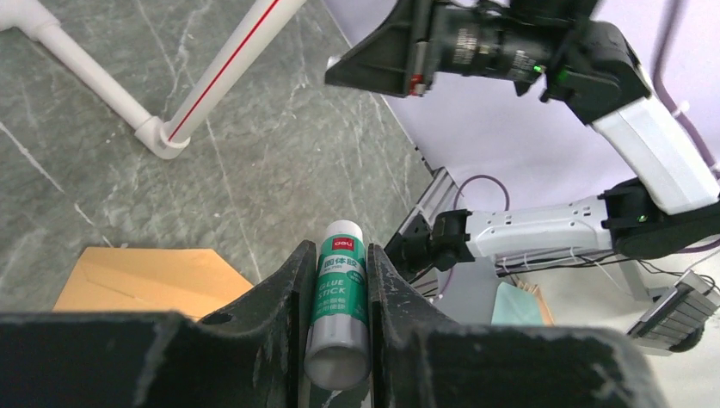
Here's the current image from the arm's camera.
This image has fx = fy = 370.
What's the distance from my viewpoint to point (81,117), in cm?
40.6 centimetres
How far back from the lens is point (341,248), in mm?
141 millimetres
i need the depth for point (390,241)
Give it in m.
0.702 metres
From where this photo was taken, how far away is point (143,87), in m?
0.462 metres
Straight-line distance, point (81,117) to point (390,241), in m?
0.499 metres
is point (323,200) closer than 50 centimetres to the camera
Nope
